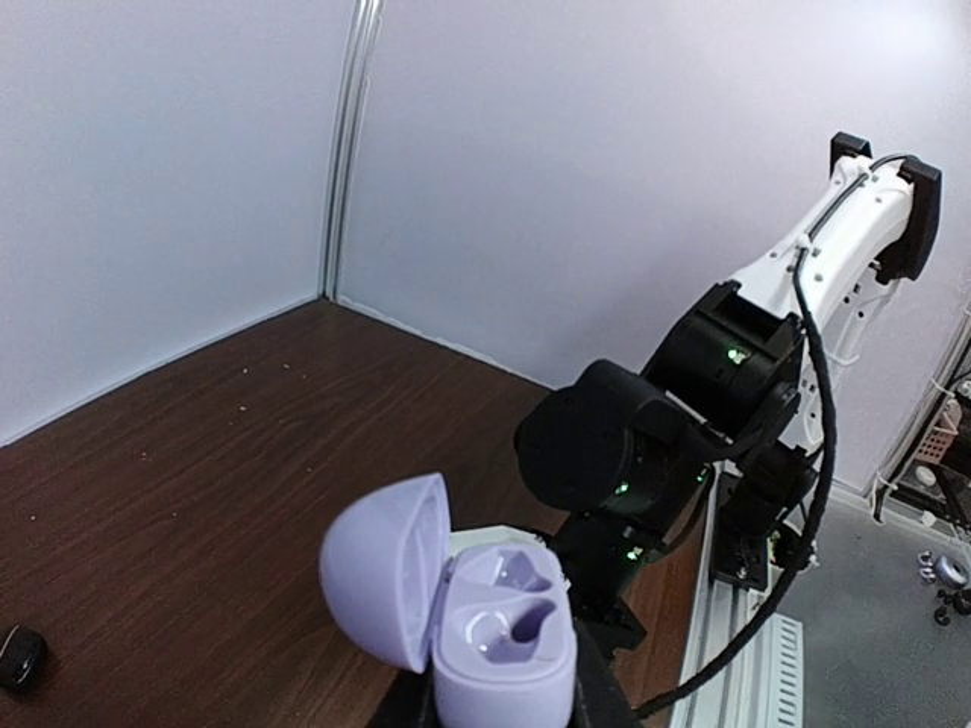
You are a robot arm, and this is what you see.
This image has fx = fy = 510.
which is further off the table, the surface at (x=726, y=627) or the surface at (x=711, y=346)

surface at (x=711, y=346)

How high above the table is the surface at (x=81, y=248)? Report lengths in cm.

18.0

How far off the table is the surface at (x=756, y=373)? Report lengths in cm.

27.2

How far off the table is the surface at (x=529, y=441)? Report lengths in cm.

22.3

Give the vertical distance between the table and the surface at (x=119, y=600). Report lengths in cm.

0.0

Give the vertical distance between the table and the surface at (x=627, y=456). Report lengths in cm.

24.3

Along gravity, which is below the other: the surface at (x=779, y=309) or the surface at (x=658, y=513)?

surface at (x=658, y=513)

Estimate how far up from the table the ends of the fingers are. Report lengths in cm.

27.2

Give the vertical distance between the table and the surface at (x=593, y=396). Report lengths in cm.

25.4

